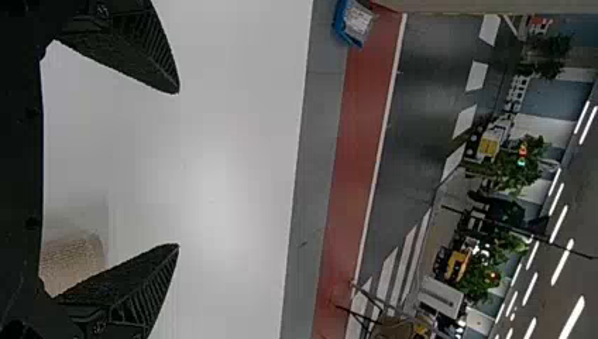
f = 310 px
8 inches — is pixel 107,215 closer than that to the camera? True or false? False
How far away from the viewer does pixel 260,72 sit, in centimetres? It's about 39.3 centimetres away.
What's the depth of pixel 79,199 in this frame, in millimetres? I'd estimate 271 millimetres.
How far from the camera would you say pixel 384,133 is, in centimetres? Looks like 306.4 centimetres.
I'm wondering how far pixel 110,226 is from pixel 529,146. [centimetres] It's about 1036.8 centimetres.
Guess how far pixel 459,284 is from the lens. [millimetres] That's 8205 millimetres.
